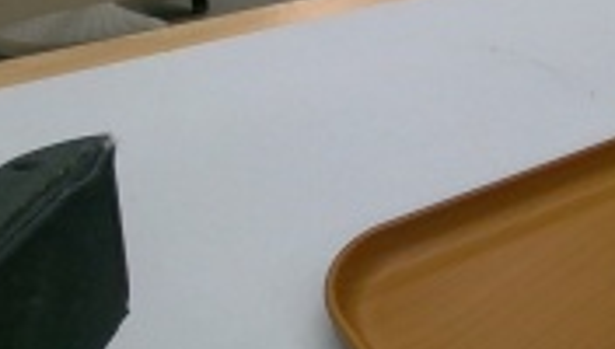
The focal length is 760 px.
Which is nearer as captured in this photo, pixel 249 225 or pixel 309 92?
pixel 249 225

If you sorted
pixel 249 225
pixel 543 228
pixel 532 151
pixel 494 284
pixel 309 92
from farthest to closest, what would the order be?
pixel 309 92 > pixel 532 151 > pixel 249 225 > pixel 543 228 > pixel 494 284

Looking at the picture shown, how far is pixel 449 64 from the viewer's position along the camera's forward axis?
15.04 inches

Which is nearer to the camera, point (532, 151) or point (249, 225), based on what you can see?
point (249, 225)

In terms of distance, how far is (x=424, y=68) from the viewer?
0.382 metres

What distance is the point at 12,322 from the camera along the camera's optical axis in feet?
0.247

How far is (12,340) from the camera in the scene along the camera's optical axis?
0.075 m

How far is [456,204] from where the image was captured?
0.835 feet

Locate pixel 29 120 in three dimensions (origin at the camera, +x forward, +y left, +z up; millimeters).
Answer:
(367, 127, 26)

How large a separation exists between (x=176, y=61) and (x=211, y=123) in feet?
0.257

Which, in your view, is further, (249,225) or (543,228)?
(249,225)

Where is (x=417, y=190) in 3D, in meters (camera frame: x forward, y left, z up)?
(0.287, -0.042, -0.006)

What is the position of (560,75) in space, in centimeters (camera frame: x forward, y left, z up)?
(36.0, -12.5, 4.9)

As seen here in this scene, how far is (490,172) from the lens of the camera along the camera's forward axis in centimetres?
29.2

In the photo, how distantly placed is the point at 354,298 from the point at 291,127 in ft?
0.401

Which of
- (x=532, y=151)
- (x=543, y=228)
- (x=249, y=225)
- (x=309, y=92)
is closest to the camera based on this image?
(x=543, y=228)

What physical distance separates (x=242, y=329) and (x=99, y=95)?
7.49 inches

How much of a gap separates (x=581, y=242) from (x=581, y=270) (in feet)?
0.049

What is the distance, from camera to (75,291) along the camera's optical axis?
87 mm

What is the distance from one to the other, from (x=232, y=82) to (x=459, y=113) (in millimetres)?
117

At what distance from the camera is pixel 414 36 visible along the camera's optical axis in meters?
0.416

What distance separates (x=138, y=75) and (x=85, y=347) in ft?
1.067

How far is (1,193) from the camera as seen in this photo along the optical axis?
8.3 cm
